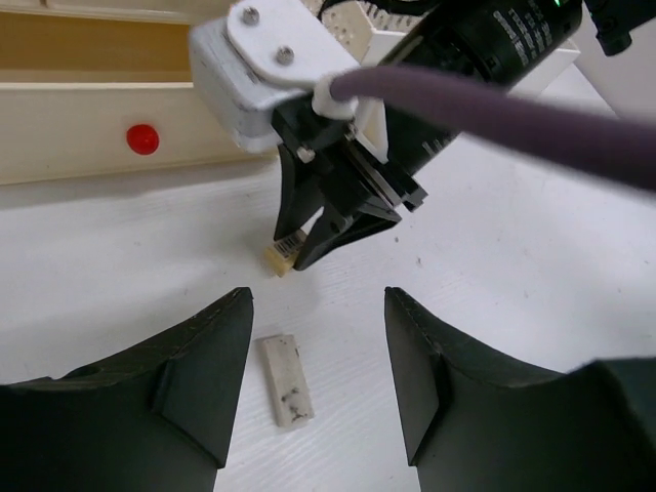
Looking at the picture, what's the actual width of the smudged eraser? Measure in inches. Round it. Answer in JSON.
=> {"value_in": 1}
